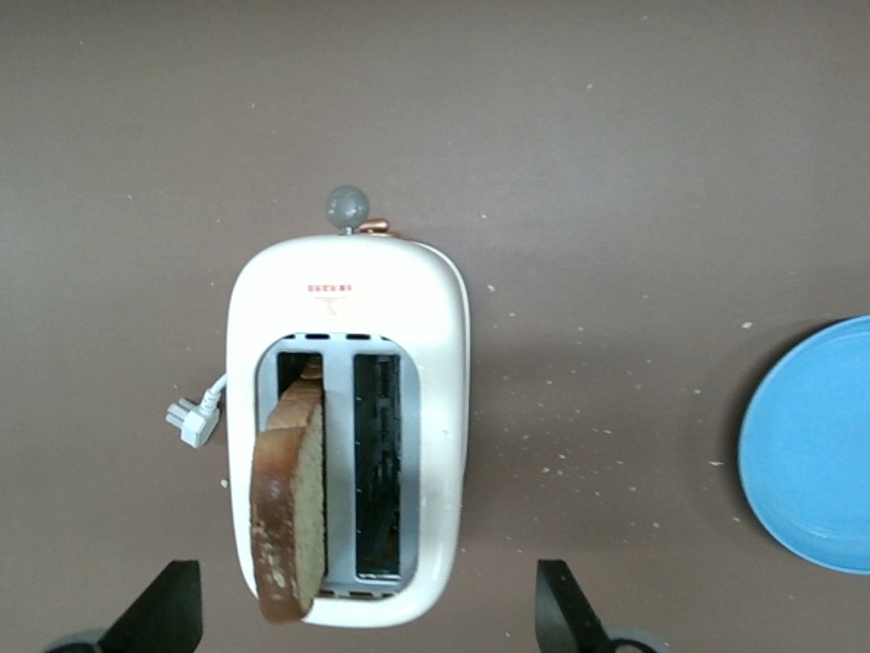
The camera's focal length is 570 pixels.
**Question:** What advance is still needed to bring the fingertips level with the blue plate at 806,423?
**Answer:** Around 10.4 inches

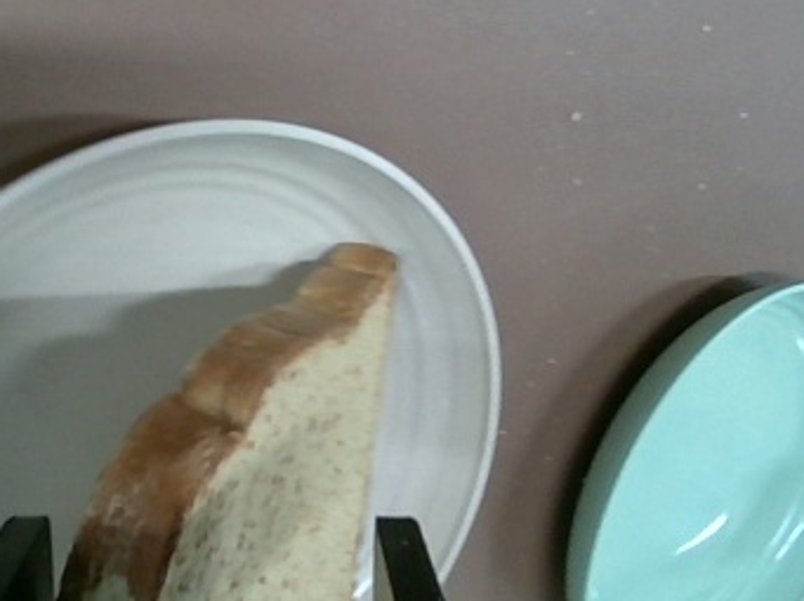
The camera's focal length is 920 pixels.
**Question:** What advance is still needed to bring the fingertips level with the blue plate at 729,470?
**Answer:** Around 9.6 inches

